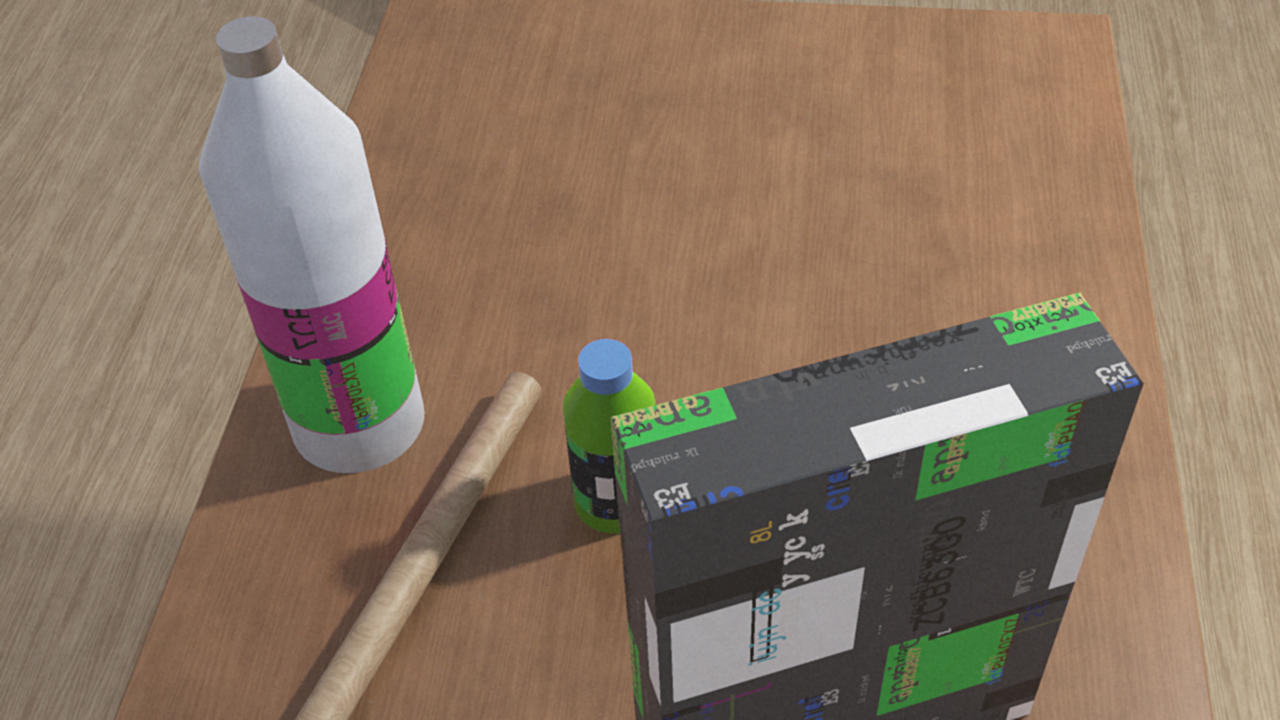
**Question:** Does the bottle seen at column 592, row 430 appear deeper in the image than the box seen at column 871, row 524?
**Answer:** yep

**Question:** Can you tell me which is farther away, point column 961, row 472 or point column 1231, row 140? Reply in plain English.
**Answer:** Point column 1231, row 140 is more distant.

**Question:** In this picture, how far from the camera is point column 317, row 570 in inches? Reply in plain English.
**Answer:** Estimated at 35.4 inches.

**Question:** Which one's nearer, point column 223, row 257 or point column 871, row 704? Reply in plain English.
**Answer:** Closer: point column 871, row 704

